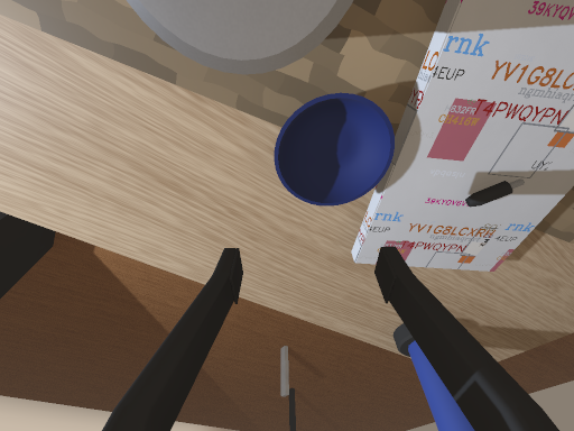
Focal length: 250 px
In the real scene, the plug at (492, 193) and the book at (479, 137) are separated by 2 in, point to point.
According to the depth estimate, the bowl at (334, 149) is 8 in from the camera.
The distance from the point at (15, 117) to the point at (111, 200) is 3 in.
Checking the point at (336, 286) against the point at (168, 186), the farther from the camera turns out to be the point at (336, 286).
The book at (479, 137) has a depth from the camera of 8 in.
